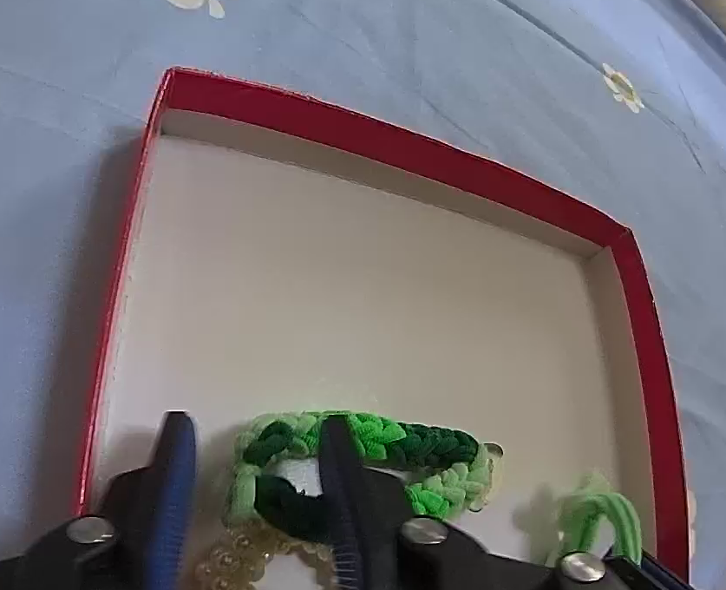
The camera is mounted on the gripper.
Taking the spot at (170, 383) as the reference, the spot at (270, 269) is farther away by three centimetres.
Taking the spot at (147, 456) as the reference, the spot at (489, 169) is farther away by eight centimetres.
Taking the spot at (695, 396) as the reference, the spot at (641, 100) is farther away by eleven centimetres.
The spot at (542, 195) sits twenty-one centimetres from the camera.
